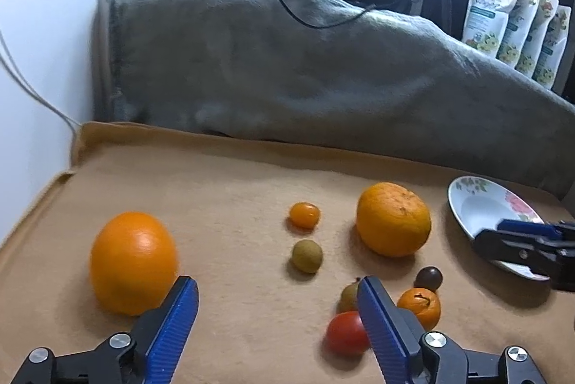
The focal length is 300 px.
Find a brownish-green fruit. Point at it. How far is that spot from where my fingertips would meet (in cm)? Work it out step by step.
Where the fingertips would meet: pixel (277, 279), depth ≈ 13.1 cm
Brownish-green fruit: pixel (307, 253), depth ≈ 22.9 cm
Forward = object depth - fingertip depth = 22.9 - 13.1 = 9.8 cm
Right of the fingertips ≈ 2.2 cm
Down from the fingertips ≈ 0.6 cm
Distance = sqrt(forward^2 + right^2 + down^2) = sqrt(9.8^2 + 2.2^2 + 0.6^2) = 10.1 cm
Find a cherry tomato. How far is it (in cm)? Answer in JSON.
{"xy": [345, 337], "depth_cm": 17.1}
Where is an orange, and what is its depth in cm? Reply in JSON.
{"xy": [133, 258], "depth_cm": 16.8}
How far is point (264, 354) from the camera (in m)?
0.175
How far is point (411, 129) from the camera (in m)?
0.330
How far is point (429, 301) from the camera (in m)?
0.186
